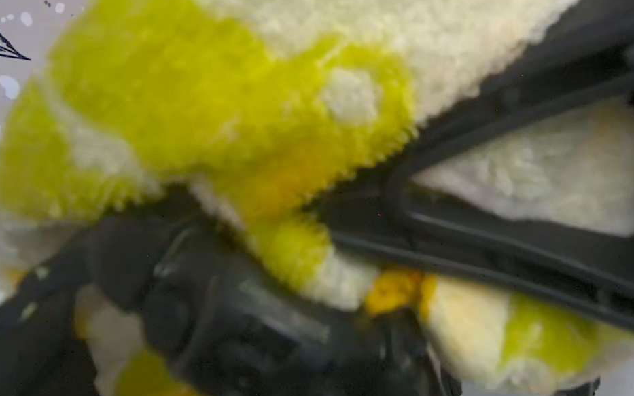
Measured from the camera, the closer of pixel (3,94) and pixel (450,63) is pixel (450,63).
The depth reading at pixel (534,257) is 7 centimetres.
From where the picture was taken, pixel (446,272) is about 7 centimetres away.
